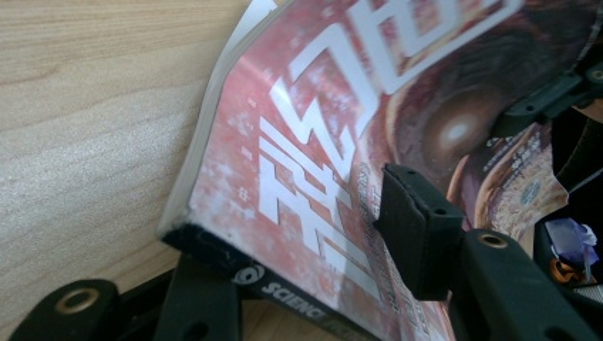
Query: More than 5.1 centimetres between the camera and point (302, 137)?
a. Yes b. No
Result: a.
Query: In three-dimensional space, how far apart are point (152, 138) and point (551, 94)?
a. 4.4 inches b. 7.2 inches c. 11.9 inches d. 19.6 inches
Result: b.
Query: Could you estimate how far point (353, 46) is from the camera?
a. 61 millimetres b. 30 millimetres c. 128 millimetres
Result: c.
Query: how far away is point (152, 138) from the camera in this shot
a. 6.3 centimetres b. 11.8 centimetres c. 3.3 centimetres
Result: b.
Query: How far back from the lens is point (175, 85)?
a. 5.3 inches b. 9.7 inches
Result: a.
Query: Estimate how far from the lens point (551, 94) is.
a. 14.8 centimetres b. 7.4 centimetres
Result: a.
